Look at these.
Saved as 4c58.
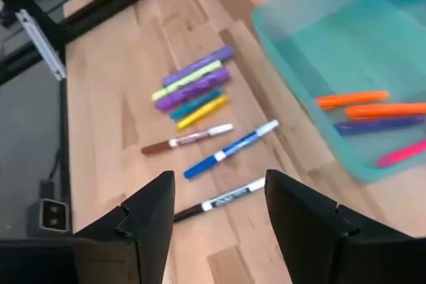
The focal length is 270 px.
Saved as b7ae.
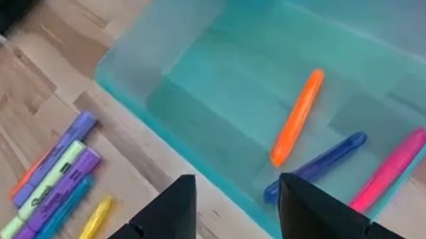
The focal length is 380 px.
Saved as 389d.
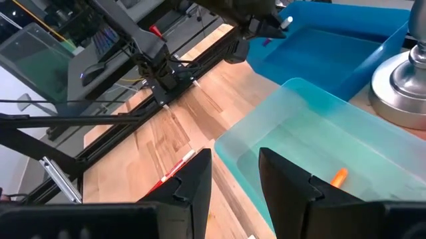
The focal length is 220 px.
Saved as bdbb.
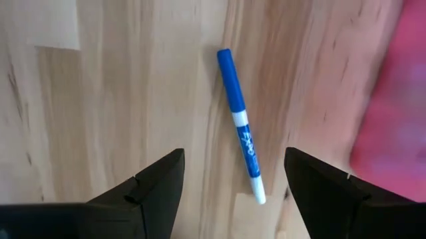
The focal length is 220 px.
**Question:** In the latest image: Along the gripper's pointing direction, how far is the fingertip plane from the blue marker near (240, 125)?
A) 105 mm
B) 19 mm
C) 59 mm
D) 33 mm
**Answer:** C

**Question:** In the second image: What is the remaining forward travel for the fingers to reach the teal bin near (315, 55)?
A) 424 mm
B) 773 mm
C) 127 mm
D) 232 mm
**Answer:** D

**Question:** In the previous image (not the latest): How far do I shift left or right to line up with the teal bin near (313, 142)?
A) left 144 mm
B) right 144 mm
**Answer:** B

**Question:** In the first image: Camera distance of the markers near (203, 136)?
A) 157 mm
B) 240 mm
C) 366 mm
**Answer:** C

